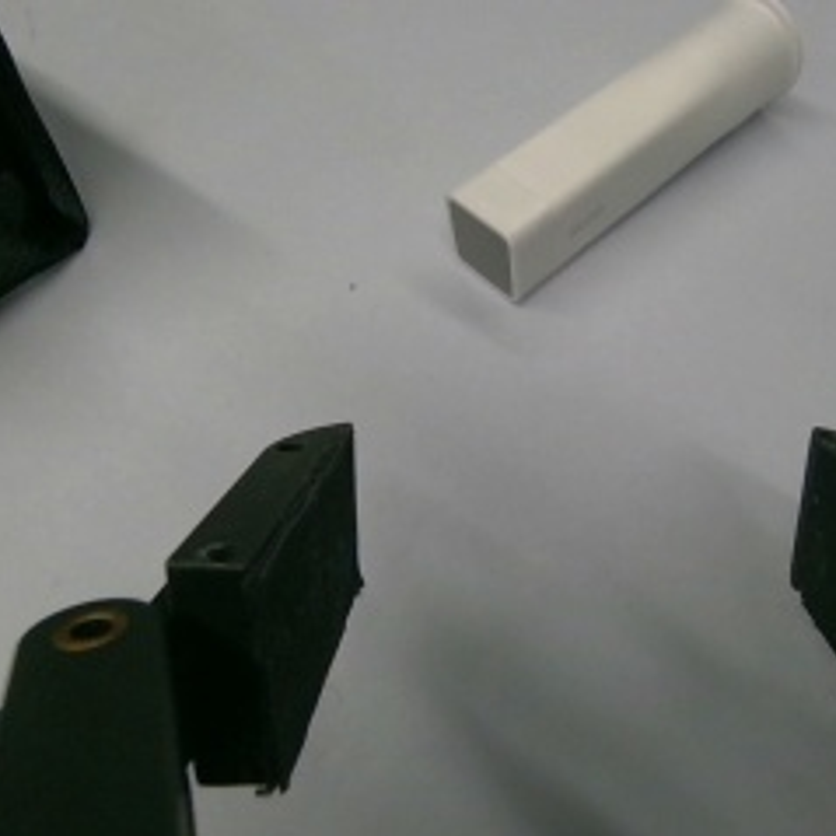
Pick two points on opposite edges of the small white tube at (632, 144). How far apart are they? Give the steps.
Actual size ≈ 2.4 cm
Edges: (593, 95), (663, 183)
Size in pixels = √((663 − 593)² + (183 − 95)²) = 112 px
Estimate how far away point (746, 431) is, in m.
0.141
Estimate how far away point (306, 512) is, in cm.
7.8
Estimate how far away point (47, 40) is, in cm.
21.4
